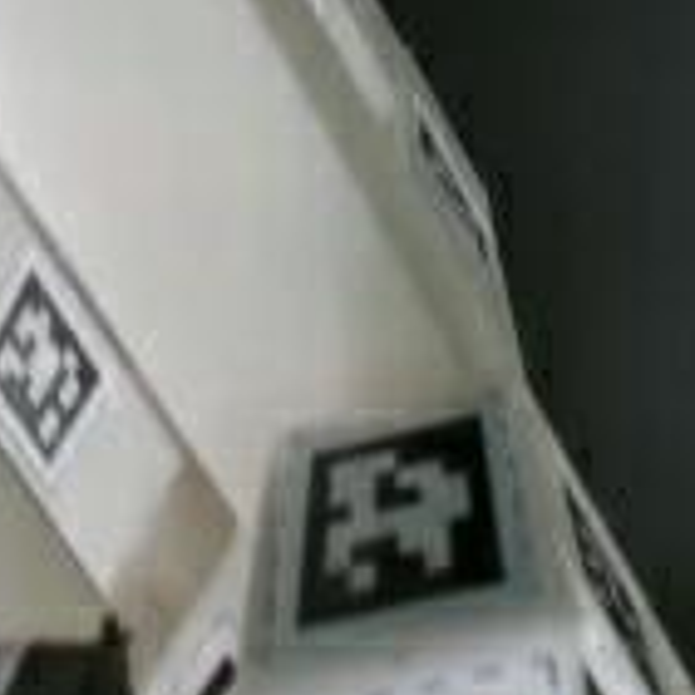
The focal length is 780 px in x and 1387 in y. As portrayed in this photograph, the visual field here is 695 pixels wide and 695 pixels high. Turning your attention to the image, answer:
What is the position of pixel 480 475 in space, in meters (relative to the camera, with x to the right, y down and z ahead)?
(0.014, 0.008, 0.083)

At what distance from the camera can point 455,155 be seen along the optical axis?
0.603 feet

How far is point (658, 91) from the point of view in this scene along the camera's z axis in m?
0.190

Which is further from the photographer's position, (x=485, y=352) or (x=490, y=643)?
(x=485, y=352)

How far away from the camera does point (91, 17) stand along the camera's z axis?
0.096m

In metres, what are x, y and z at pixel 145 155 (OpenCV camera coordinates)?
(-0.025, -0.014, 0.099)

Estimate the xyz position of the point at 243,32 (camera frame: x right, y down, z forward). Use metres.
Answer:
(-0.013, -0.022, 0.095)

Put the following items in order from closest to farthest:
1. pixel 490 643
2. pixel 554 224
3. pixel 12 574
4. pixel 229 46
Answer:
1. pixel 490 643
2. pixel 229 46
3. pixel 12 574
4. pixel 554 224

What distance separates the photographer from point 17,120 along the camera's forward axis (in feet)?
0.327

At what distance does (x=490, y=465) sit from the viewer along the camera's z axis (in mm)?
84

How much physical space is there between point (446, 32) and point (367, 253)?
0.331 feet

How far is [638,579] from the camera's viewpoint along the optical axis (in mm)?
216

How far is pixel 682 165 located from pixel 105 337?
0.143 meters

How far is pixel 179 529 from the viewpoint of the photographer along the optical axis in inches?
7.59

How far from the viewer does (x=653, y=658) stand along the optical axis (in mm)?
121

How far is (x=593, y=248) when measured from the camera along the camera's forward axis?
0.199m

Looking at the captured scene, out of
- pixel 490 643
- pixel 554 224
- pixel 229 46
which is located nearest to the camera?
pixel 490 643

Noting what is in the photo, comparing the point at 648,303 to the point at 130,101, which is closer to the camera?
the point at 130,101

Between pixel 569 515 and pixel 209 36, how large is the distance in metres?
0.068

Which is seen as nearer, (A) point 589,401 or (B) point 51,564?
(B) point 51,564

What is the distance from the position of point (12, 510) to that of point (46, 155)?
53 mm

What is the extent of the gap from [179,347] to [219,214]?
0.039 ft
